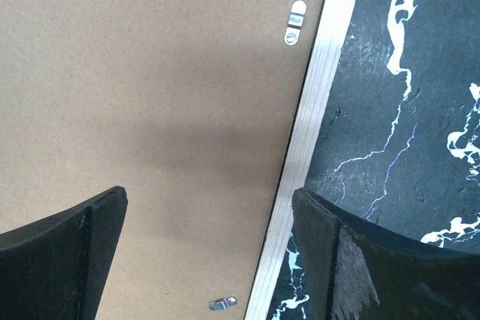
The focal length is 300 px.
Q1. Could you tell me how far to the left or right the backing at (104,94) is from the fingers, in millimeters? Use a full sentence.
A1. Relative to the jaws, the side-to-side position of the backing at (104,94) is 75 mm to the left.

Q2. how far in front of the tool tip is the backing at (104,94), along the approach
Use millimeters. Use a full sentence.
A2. Ignoring sideways offset, the backing at (104,94) is ahead of the fingertips along the tool axis by 87 mm.

